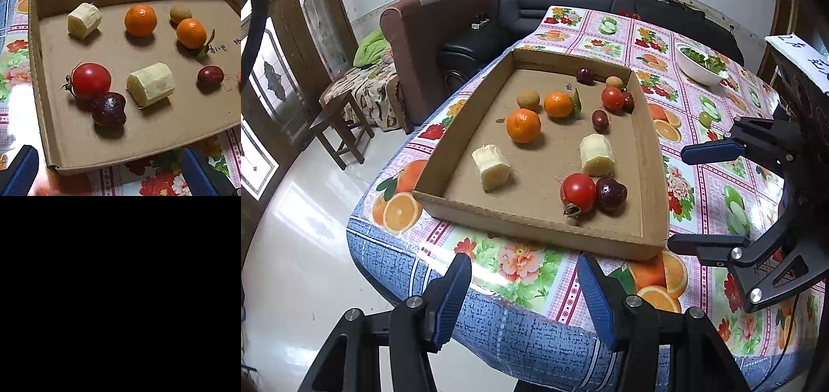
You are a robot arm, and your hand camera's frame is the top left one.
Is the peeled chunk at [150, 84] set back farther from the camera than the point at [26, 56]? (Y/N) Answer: N.
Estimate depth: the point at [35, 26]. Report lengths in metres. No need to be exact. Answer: 0.21 m.
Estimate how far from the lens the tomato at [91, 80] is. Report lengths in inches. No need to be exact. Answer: 7 in.
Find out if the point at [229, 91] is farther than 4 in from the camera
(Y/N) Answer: Y.
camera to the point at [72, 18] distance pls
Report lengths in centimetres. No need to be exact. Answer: 22 cm.
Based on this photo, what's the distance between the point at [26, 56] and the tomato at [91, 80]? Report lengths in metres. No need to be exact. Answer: 0.09 m.
